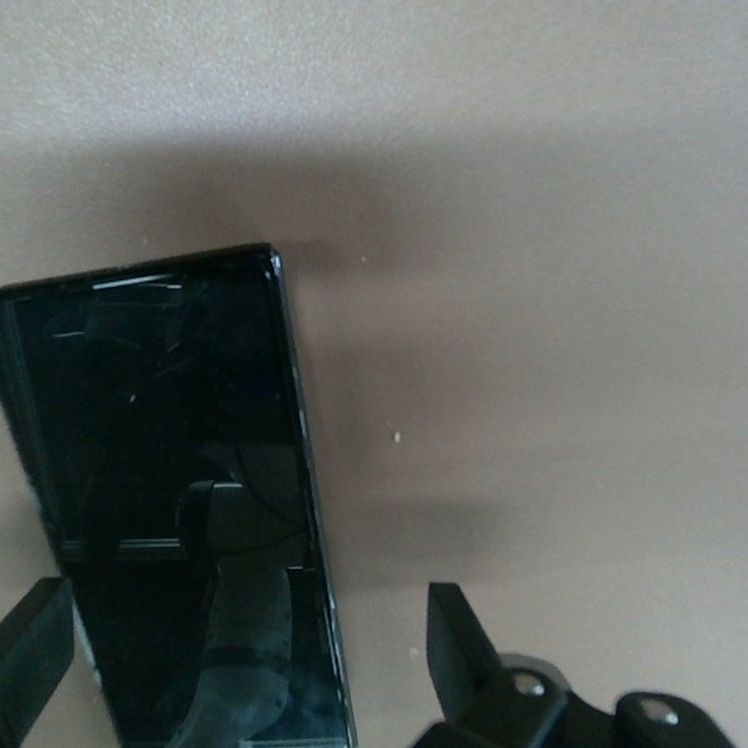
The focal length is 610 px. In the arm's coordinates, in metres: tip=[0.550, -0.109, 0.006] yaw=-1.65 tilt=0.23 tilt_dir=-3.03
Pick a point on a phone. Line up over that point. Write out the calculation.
Phone: at (147, 381)
Spot straight below the gripper: (255, 595)
Gap right in the image ≈ -0.023 m
Gap up in the image ≈ 0.063 m
Image right, in the arm's axes = (cos(yaw), sin(yaw)) = (cos(-1.65), sin(-1.65)) = (-0.079, -0.997)
Image up, in the arm's axes = (-sin(yaw), cos(yaw)) = (0.997, -0.079)
Move = gap right * image right + gap up * image up = -0.023 * (-0.079, -0.997) + 0.063 * (0.997, -0.079) = (0.065, 0.018) m
Target = tip + move = (0.550, -0.109) + (0.065, 0.018) = (0.615, -0.091) m
Length of the move = sqrt(0.065^2 + 0.018^2) = 0.067 m
Already lined up (within 0.02 m)? 0.067 >= 0.02, so no
